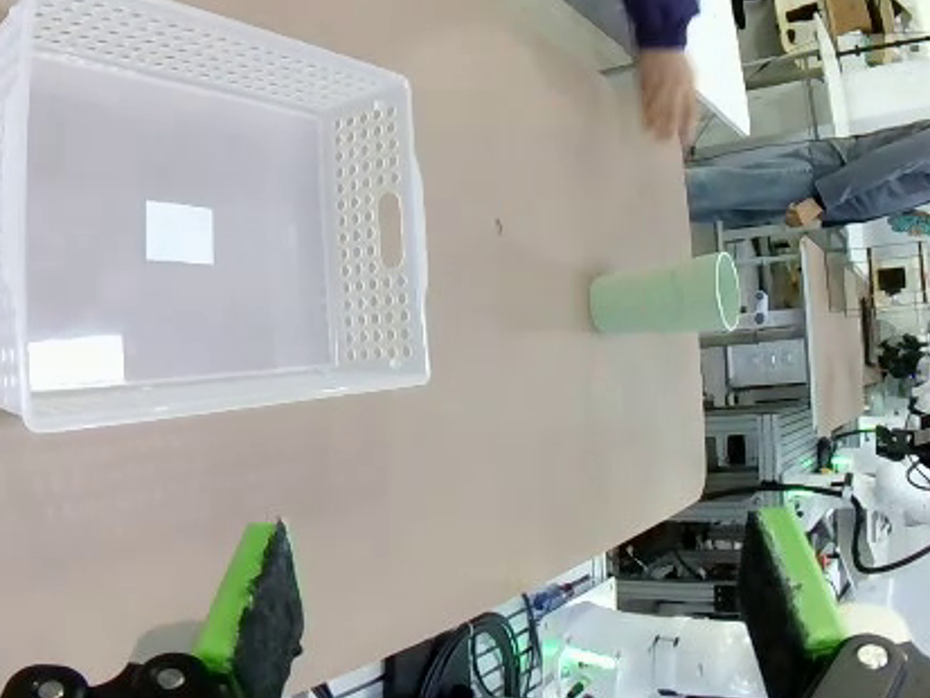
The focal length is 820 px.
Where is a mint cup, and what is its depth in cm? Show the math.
Location: (694, 293)
Edges: (591, 292), (739, 292)
Span in pixels = 739 − 591 = 148 px
Real span ≈ 16.7 cm
Depth = focal length × real span / span in pixels = 820 × 16.7 / 148 = 92.5 cm
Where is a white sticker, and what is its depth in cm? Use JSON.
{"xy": [179, 230], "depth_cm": 46.4}
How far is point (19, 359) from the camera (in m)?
0.302
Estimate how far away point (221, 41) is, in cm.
43.2
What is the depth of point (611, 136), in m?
1.002
